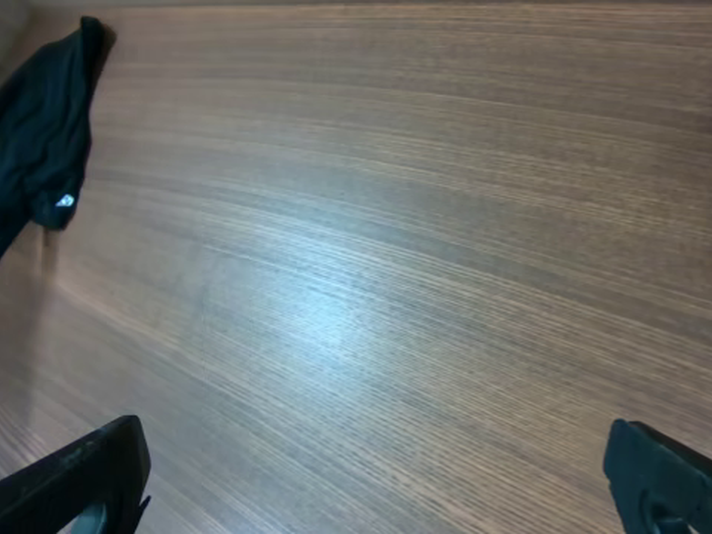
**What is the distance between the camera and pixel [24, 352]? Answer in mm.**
510 millimetres.

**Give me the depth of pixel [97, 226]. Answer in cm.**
53.4 centimetres.

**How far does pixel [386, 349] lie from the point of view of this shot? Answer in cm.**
33.3 centimetres.

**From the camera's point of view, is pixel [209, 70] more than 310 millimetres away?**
Yes.

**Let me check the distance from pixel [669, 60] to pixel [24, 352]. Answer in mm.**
630 millimetres.

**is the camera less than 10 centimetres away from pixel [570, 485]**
No.

